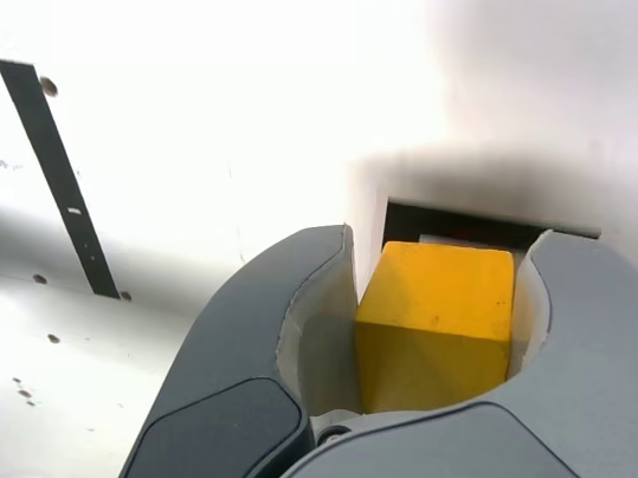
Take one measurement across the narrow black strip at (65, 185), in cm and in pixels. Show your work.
Actual span: about 14.7 cm
Opposite edges: (14, 63), (113, 297)
Span in the image = sqrt((113 - 14)^2 + (297 - 63)^2) = 254 px
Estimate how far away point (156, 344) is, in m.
0.333
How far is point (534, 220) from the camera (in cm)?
21.0
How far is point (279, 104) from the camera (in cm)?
20.0
